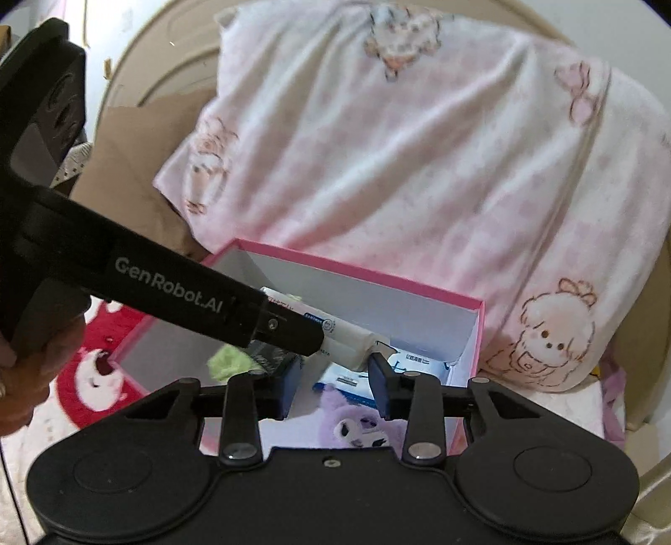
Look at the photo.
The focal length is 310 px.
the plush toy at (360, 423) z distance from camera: 25.8 centimetres
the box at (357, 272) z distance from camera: 30.3 centimetres
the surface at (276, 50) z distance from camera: 28.0 centimetres
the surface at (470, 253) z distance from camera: 28.7 centimetres
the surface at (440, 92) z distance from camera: 24.5 centimetres
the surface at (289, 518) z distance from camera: 4.1 centimetres
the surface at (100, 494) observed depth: 3.6 centimetres
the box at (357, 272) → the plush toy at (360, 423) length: 14.0 centimetres
